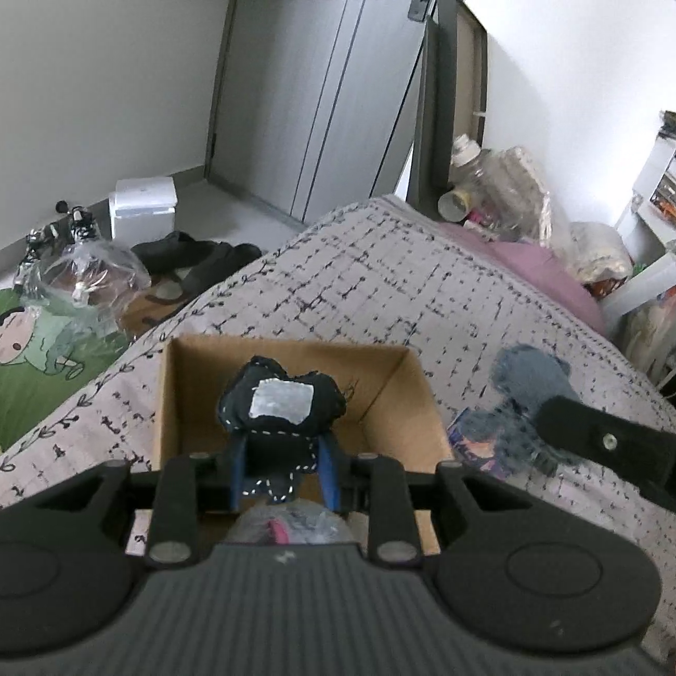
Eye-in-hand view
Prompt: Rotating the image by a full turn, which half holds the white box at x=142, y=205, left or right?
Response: left

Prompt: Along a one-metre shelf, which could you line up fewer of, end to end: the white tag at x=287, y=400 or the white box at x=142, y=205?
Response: the white box

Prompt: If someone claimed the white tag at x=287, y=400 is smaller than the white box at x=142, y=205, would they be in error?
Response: no

